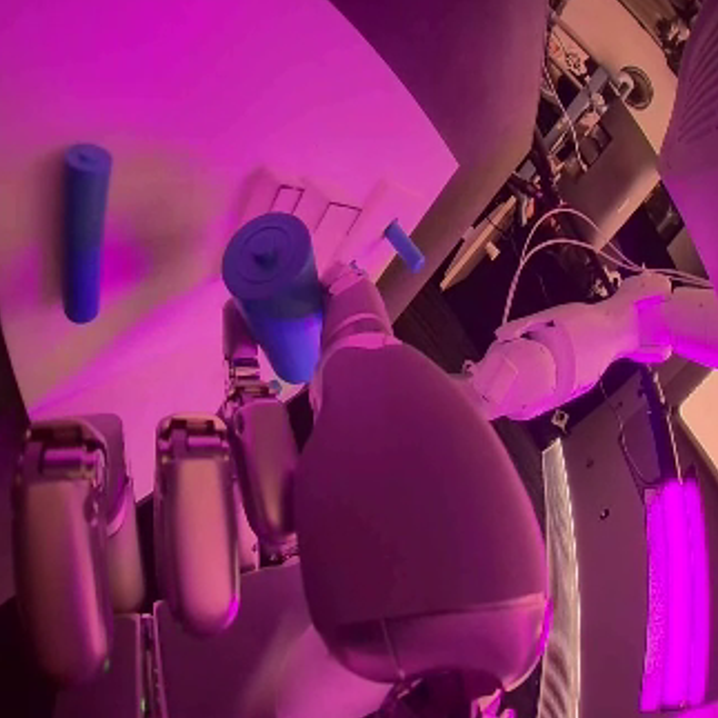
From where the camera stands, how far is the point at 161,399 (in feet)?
0.58

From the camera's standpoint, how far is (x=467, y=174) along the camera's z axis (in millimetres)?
382

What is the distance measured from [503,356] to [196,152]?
351mm

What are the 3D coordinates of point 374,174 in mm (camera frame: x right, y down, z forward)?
(13, -103, 198)

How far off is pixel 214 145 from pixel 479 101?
0.863ft

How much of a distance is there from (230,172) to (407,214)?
22.6cm

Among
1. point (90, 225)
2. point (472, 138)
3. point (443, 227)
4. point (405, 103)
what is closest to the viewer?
point (90, 225)

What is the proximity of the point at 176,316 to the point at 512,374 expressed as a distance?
340 mm

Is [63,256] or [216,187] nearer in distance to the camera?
[63,256]

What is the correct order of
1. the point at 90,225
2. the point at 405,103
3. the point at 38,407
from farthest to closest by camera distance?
the point at 405,103
the point at 38,407
the point at 90,225

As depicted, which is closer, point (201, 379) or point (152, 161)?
point (152, 161)

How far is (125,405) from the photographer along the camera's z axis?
148 mm

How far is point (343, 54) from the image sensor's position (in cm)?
10.8

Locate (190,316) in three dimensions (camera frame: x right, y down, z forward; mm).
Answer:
(-93, -20, 150)

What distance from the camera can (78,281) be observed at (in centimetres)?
6.6

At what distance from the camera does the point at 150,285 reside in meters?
0.11

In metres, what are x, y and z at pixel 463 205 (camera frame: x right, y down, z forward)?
(0.183, -0.209, 0.485)

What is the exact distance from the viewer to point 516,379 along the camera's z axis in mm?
340

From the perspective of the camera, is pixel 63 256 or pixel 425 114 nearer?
pixel 63 256

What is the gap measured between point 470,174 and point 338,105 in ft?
1.06

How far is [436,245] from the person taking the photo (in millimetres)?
531

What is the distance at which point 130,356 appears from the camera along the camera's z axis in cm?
12.7

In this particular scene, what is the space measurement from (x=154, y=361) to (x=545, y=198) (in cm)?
94.2
